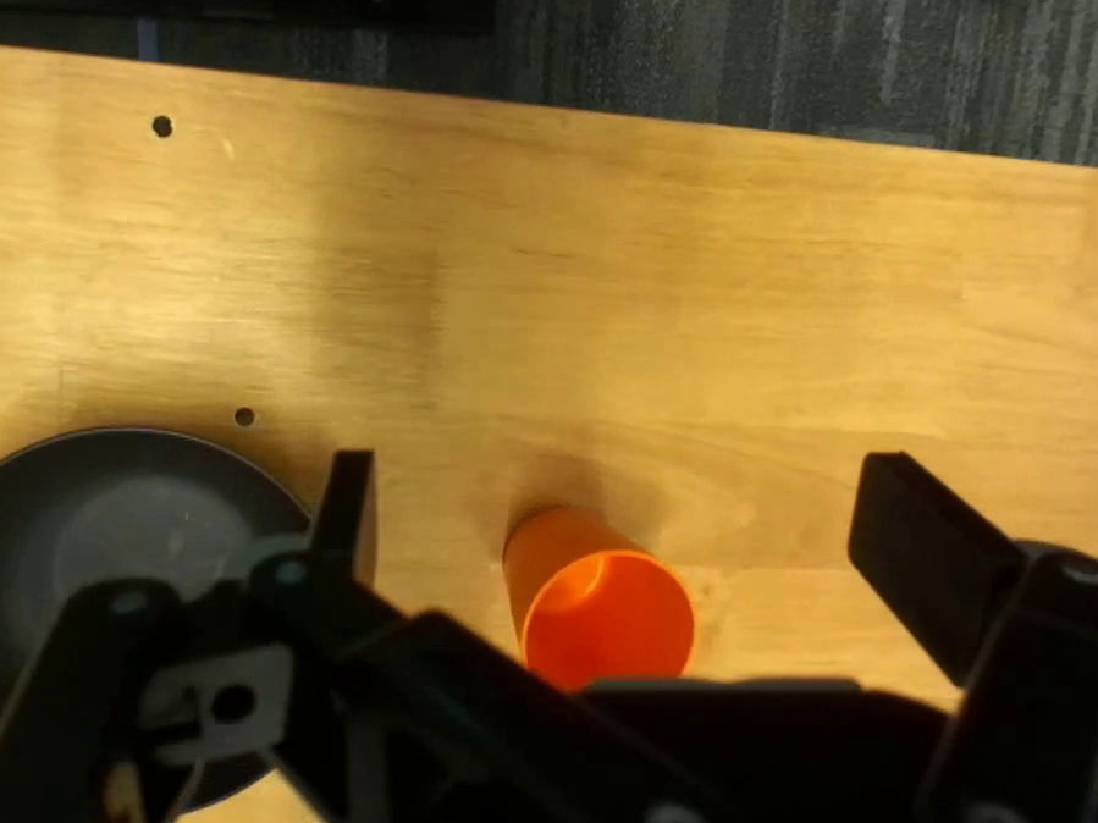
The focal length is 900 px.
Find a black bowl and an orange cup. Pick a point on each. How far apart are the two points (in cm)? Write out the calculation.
Black bowl: pixel (115, 503), depth ≈ 41.3 cm
Orange cup: pixel (599, 598), depth ≈ 45.4 cm
Offset across the image ≈ 23.6 cm
Depth offset = 45.4 - 41.3 = 4.1 cm
Distance = √(offset across the image² + depth offset²) = √(23.6² + 4.1²) = 24.0 cm
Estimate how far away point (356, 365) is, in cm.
42.0
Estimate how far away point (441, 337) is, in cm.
42.3
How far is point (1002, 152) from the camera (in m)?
1.281
